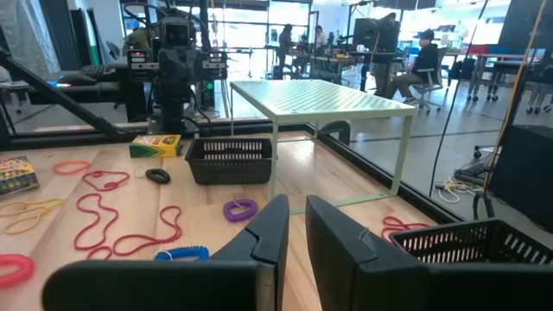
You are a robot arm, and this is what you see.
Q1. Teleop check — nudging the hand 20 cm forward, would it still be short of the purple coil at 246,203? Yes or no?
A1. Yes.

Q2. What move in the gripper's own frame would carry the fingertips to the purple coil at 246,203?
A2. You'd move 5 cm to the left, 16 cm down and 29 cm forward.

